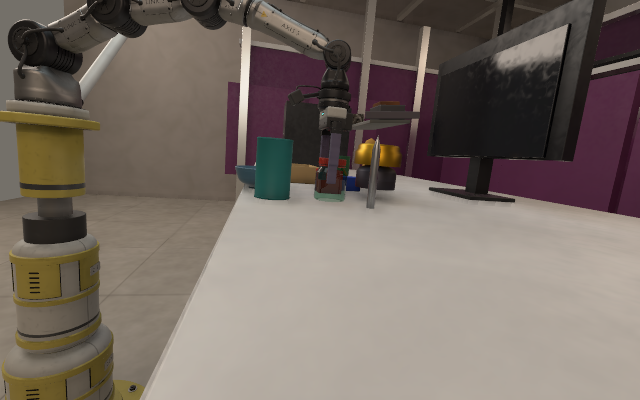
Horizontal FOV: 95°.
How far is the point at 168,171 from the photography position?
4.484 metres

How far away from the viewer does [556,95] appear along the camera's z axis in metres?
0.704

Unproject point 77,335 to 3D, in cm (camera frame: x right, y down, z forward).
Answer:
(-57.3, 32.0, 69.5)

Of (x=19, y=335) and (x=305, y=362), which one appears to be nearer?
(x=305, y=362)

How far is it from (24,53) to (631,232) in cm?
123.3

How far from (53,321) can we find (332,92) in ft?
2.603

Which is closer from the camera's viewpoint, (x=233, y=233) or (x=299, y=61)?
(x=233, y=233)

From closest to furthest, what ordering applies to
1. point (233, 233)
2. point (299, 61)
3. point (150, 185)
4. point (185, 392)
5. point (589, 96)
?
1. point (185, 392)
2. point (233, 233)
3. point (589, 96)
4. point (299, 61)
5. point (150, 185)

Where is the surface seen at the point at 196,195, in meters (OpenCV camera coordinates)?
(-1.941, -0.071, 4.620)

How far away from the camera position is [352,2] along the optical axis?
431.7cm

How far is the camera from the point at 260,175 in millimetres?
575

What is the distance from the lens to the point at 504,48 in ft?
2.860

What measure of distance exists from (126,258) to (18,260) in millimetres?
1687

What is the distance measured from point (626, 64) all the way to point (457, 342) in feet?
8.438

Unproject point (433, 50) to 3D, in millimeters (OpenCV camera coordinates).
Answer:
(1923, -2533, 4980)

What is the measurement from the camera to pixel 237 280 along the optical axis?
21.2 cm

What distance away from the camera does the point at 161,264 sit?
2057 mm

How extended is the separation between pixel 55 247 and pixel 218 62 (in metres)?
4.400

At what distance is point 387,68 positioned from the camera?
350.7 centimetres

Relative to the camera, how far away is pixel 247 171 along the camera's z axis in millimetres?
682

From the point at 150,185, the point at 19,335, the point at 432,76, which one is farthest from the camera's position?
the point at 150,185

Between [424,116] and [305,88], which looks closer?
[305,88]

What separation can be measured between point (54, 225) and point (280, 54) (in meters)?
3.093
